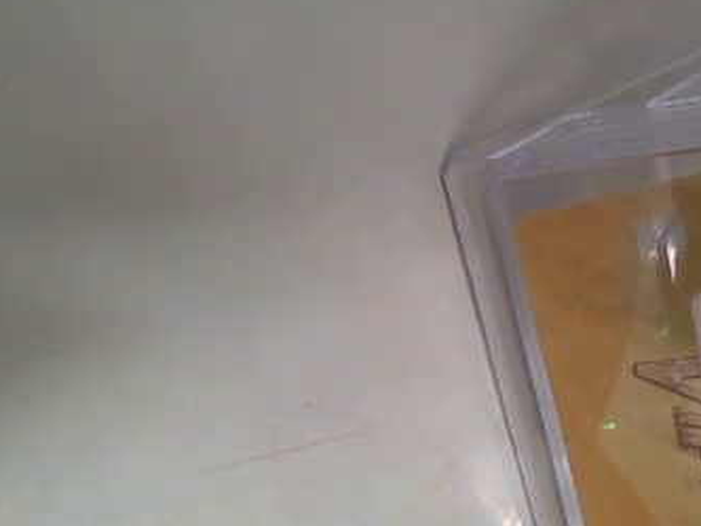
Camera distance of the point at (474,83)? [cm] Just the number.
15.7
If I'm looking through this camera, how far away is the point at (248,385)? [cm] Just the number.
13.6
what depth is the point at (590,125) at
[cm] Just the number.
17.5
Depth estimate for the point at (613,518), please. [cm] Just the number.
16.2
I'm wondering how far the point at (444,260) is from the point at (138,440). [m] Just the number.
0.063
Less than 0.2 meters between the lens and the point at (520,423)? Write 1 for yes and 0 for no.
1
